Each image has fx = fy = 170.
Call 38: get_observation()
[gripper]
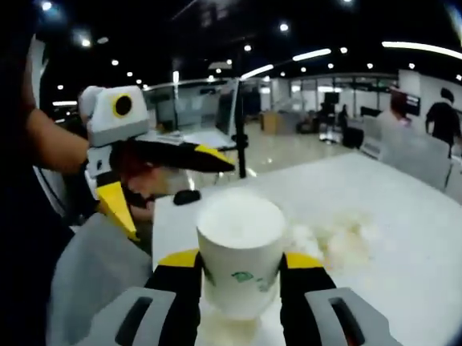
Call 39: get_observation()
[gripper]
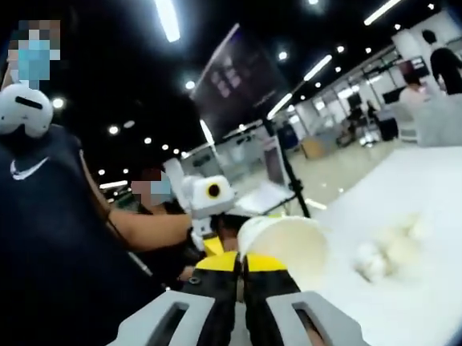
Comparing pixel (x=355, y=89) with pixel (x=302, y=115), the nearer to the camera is pixel (x=355, y=89).
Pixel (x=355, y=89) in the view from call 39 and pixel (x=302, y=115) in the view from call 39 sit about 2199 millimeters from each other.
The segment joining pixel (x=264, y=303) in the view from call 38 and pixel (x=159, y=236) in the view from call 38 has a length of 387 millimeters.
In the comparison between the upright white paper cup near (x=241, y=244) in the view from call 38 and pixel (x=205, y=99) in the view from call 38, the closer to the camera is the upright white paper cup near (x=241, y=244) in the view from call 38.
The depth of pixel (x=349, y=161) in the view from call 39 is 3413 millimeters.
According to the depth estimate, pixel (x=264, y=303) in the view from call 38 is 92 millimeters from the camera.
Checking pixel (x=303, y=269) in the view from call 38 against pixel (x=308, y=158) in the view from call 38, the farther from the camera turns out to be pixel (x=308, y=158) in the view from call 38.
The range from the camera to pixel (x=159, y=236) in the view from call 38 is 405 millimeters.
